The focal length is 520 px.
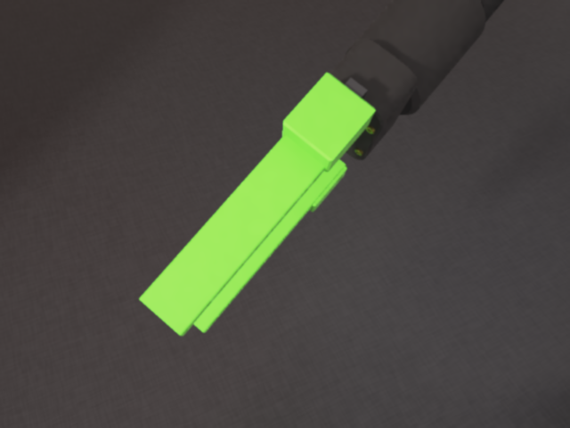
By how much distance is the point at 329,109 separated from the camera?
22.1cm

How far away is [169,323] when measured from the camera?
0.212 metres

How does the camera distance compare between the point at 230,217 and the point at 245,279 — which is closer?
the point at 230,217

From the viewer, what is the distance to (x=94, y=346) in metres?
0.544

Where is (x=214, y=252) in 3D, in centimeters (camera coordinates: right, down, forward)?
(-3.0, 1.6, 21.9)

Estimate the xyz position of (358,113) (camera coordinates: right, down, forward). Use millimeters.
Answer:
(31, -42, 221)

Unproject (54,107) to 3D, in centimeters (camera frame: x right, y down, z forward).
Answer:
(-34.3, -15.9, 77.9)

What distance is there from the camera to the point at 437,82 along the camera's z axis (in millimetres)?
273

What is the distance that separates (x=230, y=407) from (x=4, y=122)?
534 millimetres

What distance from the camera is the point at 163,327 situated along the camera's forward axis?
1.839 ft

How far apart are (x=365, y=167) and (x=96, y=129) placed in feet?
1.276

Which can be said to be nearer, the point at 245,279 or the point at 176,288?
the point at 176,288

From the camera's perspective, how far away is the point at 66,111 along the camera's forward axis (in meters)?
0.774

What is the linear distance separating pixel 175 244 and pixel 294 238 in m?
0.145

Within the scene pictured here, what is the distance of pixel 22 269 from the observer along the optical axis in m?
0.598

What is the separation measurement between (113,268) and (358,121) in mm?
459

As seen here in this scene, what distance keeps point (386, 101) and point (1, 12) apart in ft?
3.082

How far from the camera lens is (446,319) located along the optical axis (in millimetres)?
583

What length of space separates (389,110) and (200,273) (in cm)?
11.4

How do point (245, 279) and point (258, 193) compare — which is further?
point (245, 279)

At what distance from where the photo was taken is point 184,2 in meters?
0.988
